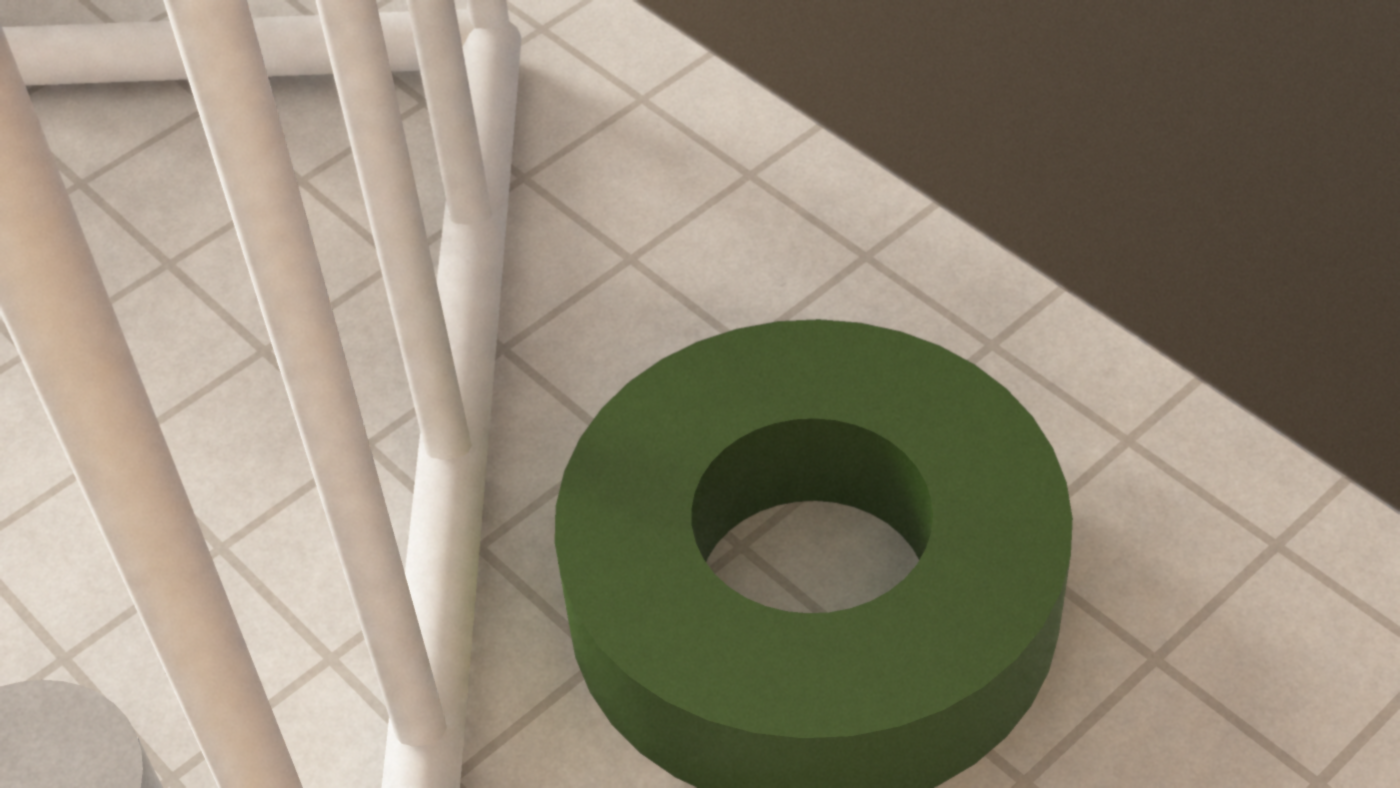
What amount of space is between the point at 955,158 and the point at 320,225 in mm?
496

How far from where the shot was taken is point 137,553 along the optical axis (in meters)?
0.154

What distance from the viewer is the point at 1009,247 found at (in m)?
0.815

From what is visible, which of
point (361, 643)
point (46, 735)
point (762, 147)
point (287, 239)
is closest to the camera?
point (287, 239)

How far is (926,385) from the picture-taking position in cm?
29.0

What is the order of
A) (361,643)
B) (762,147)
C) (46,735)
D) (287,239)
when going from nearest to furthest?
(287,239)
(46,735)
(361,643)
(762,147)

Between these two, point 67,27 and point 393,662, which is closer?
point 393,662

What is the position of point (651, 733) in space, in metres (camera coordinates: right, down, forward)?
(-0.006, 0.044, 0.270)

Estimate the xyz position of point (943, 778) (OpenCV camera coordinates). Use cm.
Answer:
(3.2, 5.0, 27.1)

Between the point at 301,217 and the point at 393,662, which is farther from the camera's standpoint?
the point at 393,662

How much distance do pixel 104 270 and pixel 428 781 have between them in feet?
0.393

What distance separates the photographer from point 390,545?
0.773ft

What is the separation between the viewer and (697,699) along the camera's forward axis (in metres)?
0.260

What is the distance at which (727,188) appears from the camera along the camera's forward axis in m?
0.344

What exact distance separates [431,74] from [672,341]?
56mm

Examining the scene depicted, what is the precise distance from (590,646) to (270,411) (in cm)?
7.6

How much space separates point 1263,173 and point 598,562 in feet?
1.519

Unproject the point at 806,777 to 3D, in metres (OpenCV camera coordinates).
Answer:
(0.013, 0.048, 0.263)

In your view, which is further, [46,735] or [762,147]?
[762,147]

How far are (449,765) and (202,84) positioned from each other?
11.4 centimetres

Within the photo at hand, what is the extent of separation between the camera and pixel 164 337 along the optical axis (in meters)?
0.329

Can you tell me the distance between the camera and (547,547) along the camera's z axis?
0.981ft

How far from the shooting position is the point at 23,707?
0.241 metres
